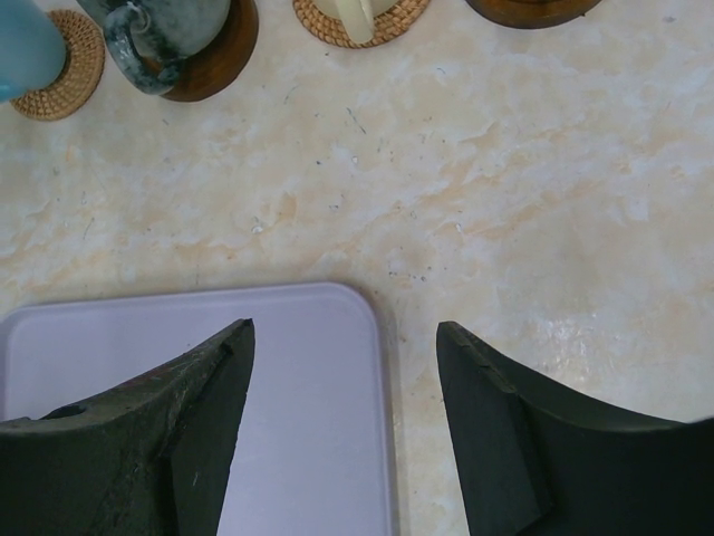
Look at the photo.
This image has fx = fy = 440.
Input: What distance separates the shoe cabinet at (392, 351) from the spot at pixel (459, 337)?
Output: not visible
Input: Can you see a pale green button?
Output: no
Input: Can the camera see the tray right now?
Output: yes
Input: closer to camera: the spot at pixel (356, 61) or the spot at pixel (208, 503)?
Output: the spot at pixel (208, 503)
